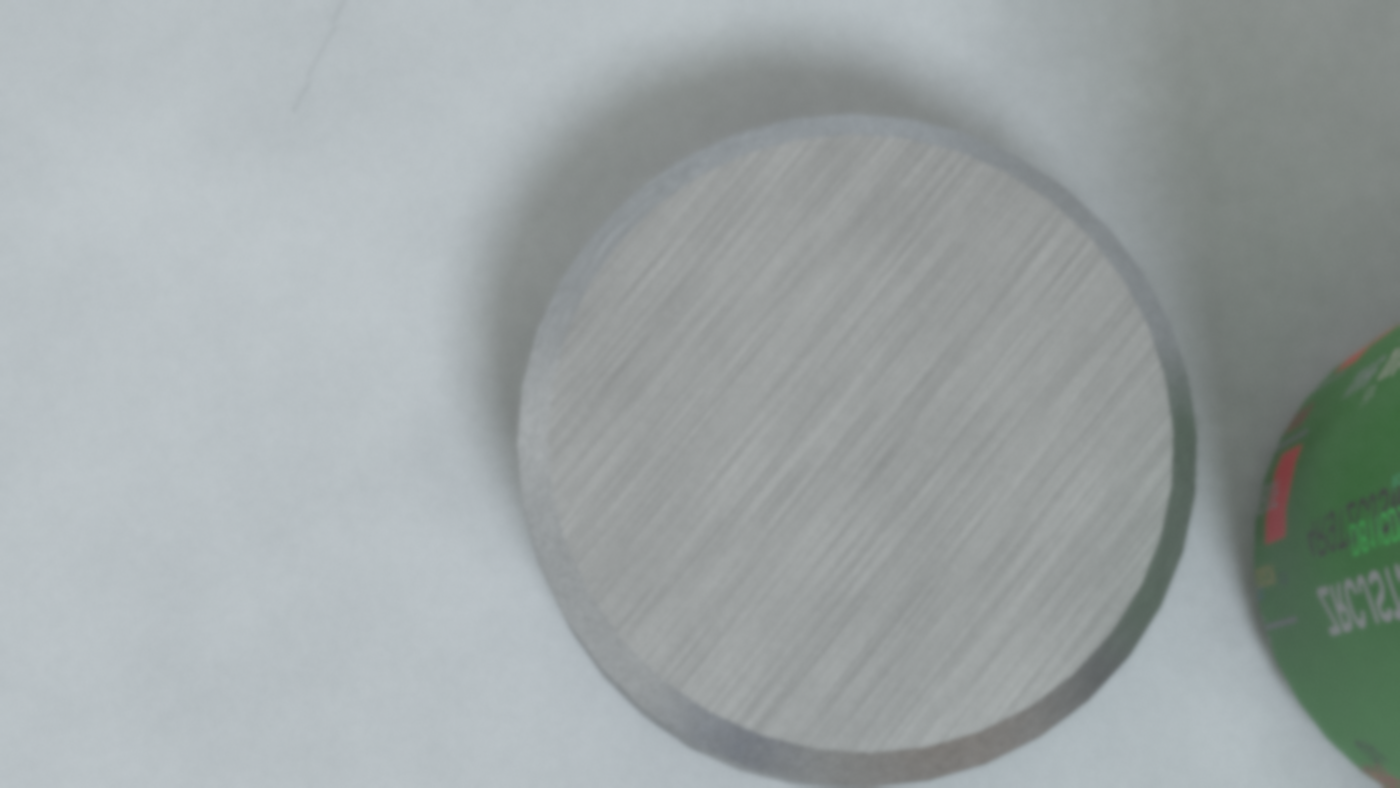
Query: Give me the depth of the can at (856,451).
Result: 27 centimeters
Query: distance camera the point at (1312,642)
Result: 27 centimeters
Query: What's the distance between the point at (126,684) and the can at (856,451)?
Result: 11 centimeters
Query: In this image, is the point at (126,684) over 20 centimeters away from the camera?
Result: yes
Query: Say which is nearer to the lens: the point at (1056,285) or the point at (723,28).
Result: the point at (1056,285)
Query: Is the point at (778,510) nearer than 10 centimeters to the camera or not?
Result: no
Query: What depth does the camera see the point at (903,143) at?
Result: 27 centimeters
Query: Distance from camera to the point at (1046,280): does it exceed 10 centimeters?
Result: yes
